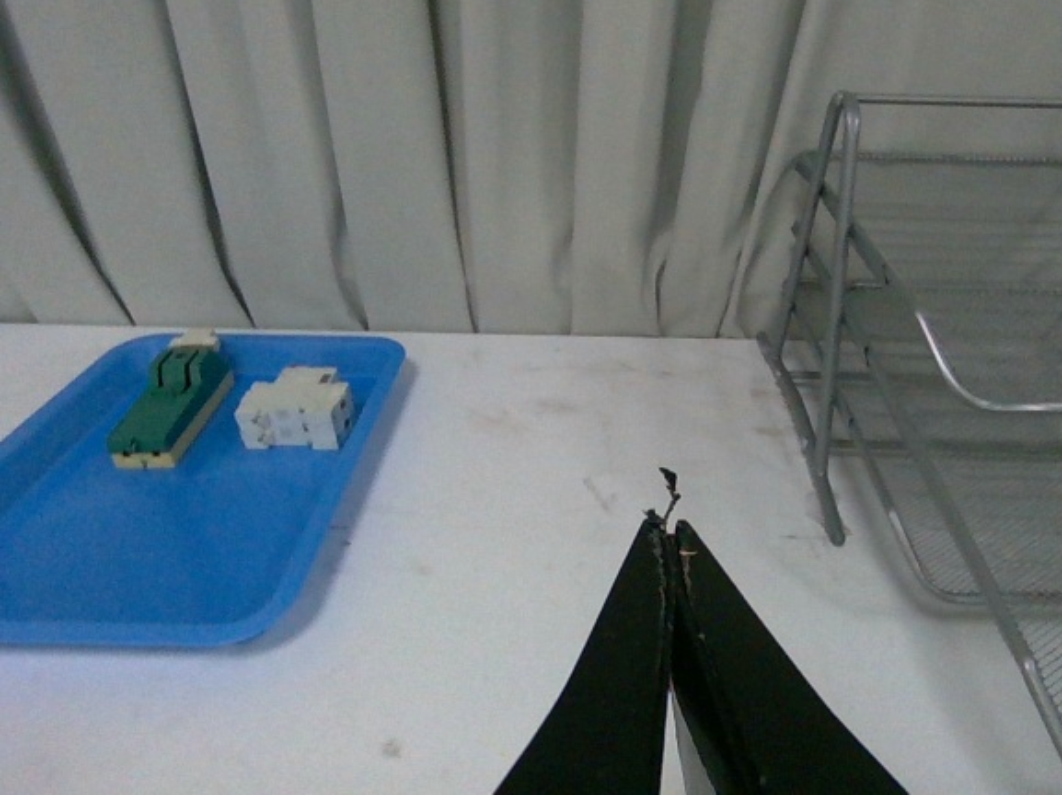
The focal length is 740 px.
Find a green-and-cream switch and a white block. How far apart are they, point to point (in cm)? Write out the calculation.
Green-and-cream switch: pixel (170, 405), depth ~ 59.9 cm
White block: pixel (295, 411), depth ~ 58.2 cm
Offset in the image plane ~ 11.1 cm
Depth offset = 59.9 - 58.2 = 1.7 cm
Straight-line distance = sqrt(offset in the image plane**2 + depth offset**2) = sqrt(11.1**2 + 1.7**2) = 11.2 cm
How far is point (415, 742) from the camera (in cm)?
37.1
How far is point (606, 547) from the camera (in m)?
0.489
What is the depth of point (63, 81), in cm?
57.2
